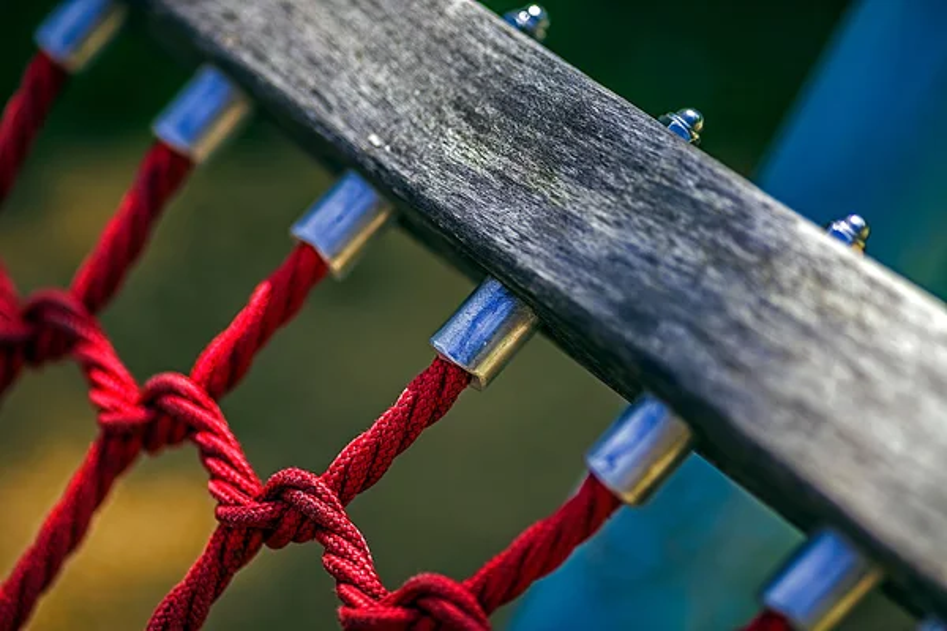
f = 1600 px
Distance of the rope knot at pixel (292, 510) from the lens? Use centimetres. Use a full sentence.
From the viewpoint of this photo, the rope knot at pixel (292, 510) is 61.2 centimetres away.
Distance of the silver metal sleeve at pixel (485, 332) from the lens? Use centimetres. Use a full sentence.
From the viewpoint of this photo, the silver metal sleeve at pixel (485, 332) is 59.6 centimetres away.
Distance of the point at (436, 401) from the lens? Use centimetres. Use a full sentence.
From the viewpoint of this photo, the point at (436, 401) is 61.1 centimetres away.
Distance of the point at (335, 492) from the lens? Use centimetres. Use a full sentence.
From the viewpoint of this photo, the point at (335, 492) is 61.5 centimetres away.
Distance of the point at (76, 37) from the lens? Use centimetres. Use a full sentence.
From the viewpoint of this photo, the point at (76, 37) is 75.7 centimetres away.
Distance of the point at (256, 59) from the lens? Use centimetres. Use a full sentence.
From the viewpoint of this photo, the point at (256, 59) is 66.6 centimetres away.
